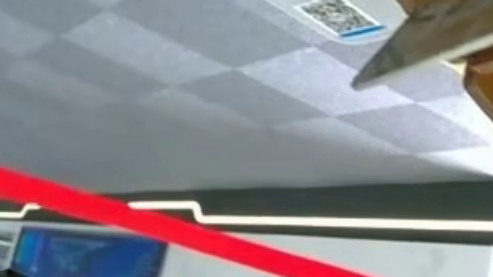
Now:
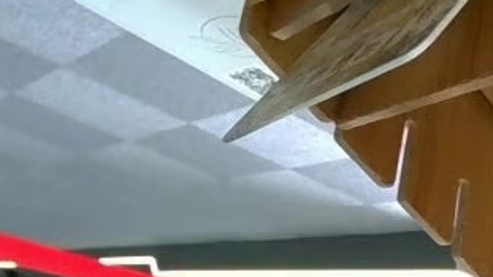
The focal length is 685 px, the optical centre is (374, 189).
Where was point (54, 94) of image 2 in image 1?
[99, 37]
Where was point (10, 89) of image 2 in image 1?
[56, 33]
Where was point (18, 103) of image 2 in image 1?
[63, 46]
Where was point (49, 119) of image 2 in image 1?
[95, 63]
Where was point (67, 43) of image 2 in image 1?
out of view
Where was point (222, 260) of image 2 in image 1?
[265, 206]
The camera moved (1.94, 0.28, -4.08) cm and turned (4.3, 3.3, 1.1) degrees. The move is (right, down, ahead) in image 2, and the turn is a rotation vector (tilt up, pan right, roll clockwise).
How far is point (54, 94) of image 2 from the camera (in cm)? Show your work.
Match in image 1: (99, 37)
Lens distortion: small
Corrected for the turn = (99, 37) rotated by (-4.3, -3.3, -1.1) degrees = (54, 93)
Parallax in y = 93 - 94 = -1 px, too small to triangulate
Estimated depth ≈ 256.9 cm
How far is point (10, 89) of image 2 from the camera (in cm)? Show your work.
Match in image 1: (56, 33)
Lens distortion: small
Corrected for the turn = (56, 33) rotated by (-4.3, -3.3, -1.1) degrees = (9, 89)
Parallax in x = 9 - 10 = -1 px, too small to triangulate
Estimated depth ≈ 259.5 cm
